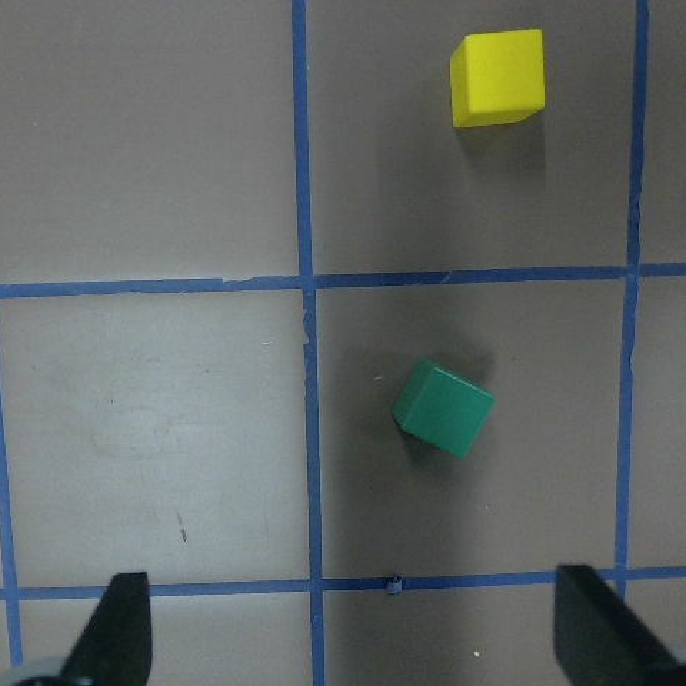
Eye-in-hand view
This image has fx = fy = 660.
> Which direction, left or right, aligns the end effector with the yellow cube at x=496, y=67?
right
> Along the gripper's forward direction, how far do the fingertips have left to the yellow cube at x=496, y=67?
29.2 cm
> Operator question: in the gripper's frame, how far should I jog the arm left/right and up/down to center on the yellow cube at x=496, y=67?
11.5 cm to the right, then 20.5 cm up
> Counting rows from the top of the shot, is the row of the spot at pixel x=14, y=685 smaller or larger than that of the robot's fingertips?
larger
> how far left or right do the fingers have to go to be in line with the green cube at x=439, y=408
8.3 cm to the right
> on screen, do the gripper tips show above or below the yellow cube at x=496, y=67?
below
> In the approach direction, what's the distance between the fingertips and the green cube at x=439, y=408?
29.2 cm
